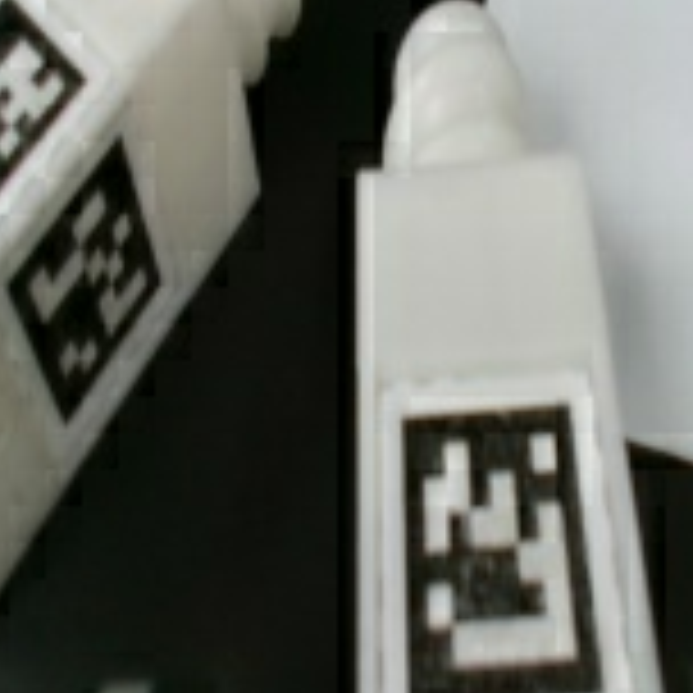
Which is nearer in depth, the spot at column 512, row 389 or the spot at column 125, row 84?
the spot at column 512, row 389
For this image, determine the depth of the spot at column 408, row 417. Roughly is fine.
8 centimeters
Need depth of the spot at column 11, row 152 from the camera. Roughly is fine.
11 centimeters
